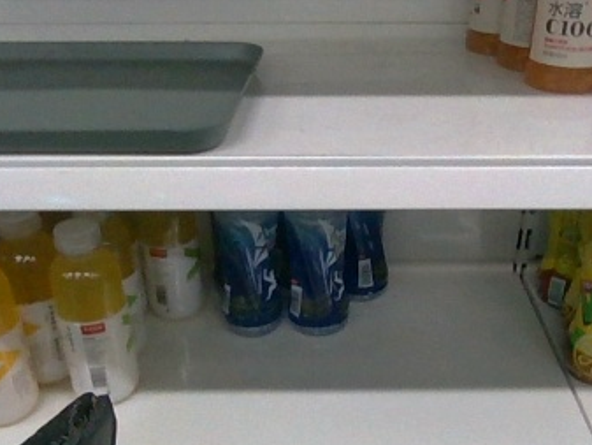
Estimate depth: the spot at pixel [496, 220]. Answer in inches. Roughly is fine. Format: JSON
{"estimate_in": 35}
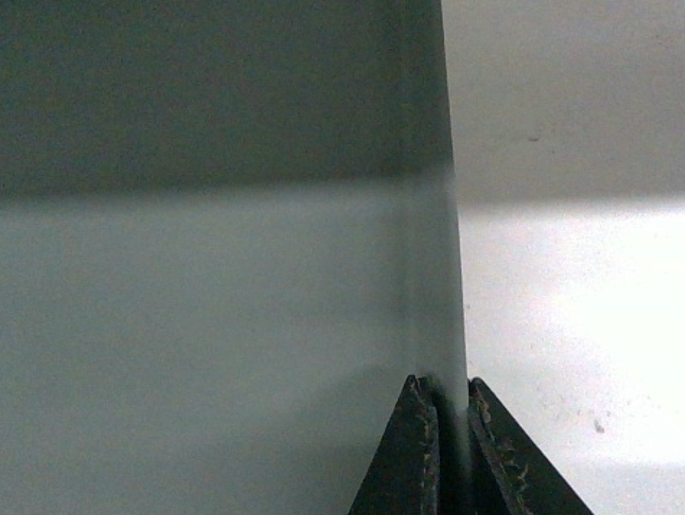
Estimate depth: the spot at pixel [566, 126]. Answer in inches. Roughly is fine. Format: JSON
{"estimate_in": 10}
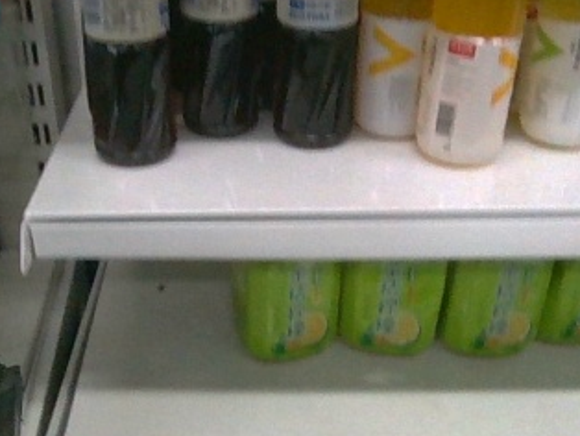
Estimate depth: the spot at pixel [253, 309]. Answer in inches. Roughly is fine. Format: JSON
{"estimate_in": 29}
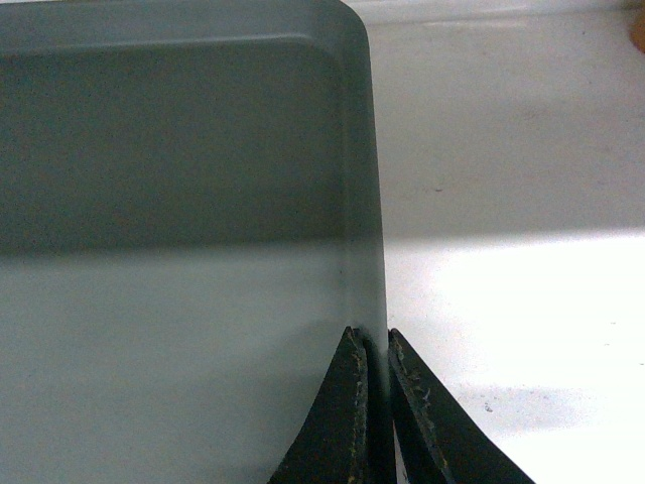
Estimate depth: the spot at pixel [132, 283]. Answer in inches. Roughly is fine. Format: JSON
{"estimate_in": 5}
